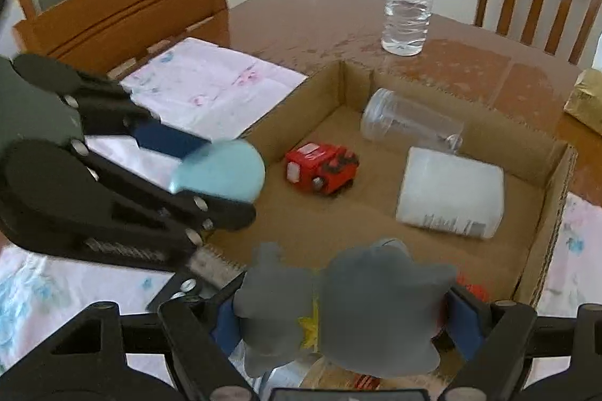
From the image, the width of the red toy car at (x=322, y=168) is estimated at 0.060 meters.
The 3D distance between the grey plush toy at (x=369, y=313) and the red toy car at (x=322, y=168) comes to 0.219 meters.
